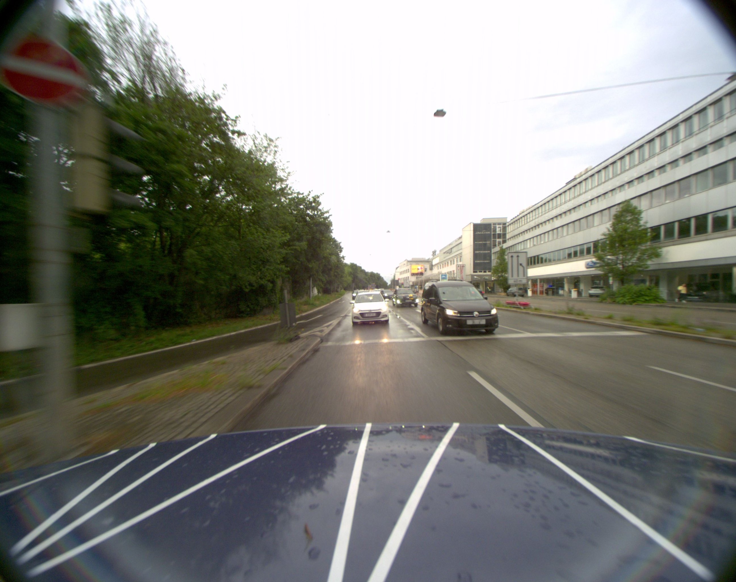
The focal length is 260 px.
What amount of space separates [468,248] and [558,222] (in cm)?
3231

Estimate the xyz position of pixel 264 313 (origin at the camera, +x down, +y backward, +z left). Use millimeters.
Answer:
(1361, -18225, 7385)

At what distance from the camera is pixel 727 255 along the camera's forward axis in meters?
19.0

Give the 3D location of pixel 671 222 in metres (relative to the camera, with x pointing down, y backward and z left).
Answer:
(-6.35, -23.22, -27.12)

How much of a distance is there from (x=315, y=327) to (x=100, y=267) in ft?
25.7

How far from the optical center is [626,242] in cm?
2421

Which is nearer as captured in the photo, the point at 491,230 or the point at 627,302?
the point at 627,302

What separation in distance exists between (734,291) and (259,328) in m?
37.0

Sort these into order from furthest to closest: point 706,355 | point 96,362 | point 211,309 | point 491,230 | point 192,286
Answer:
point 491,230, point 211,309, point 192,286, point 96,362, point 706,355

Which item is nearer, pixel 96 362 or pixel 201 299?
pixel 96 362

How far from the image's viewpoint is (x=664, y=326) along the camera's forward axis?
805 cm

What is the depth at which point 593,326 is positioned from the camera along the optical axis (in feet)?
31.0

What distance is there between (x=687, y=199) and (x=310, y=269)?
106 ft

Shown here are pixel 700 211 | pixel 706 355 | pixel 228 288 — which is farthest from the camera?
pixel 700 211

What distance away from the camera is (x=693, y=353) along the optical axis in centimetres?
589

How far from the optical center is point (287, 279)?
27541 mm

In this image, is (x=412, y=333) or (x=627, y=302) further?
(x=627, y=302)

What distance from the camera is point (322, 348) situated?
767cm

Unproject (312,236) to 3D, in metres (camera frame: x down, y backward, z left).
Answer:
(-4.85, -21.73, 4.78)

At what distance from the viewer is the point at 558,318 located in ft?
37.2

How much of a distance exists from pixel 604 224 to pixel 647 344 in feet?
107

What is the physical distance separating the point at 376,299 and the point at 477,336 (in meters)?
5.98

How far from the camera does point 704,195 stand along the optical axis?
2040 centimetres
